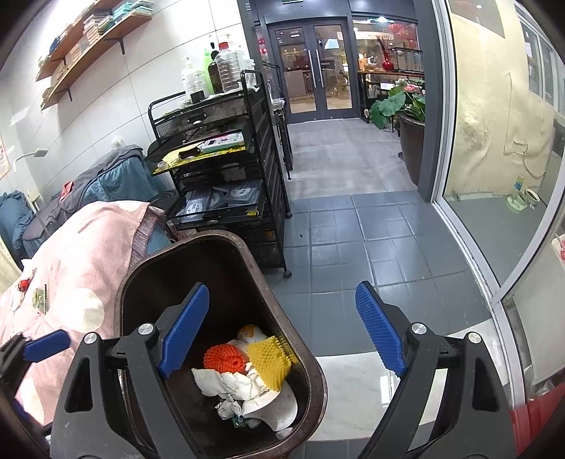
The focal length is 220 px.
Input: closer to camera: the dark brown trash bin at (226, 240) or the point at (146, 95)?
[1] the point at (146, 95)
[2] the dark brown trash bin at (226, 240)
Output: 2
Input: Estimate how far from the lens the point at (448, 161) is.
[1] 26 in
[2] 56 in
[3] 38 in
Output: 3
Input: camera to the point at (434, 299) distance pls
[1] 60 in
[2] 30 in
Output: 2
